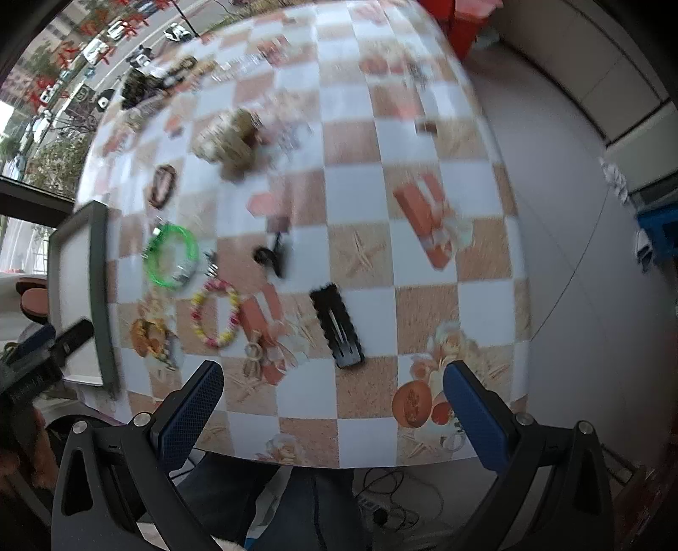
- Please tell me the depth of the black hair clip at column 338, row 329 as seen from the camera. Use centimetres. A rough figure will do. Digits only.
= 25
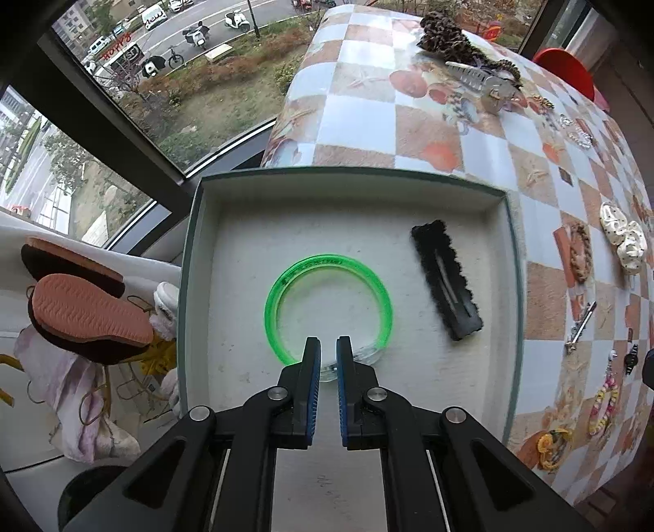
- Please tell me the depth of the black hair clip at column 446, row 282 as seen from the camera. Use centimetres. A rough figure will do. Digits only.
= 16
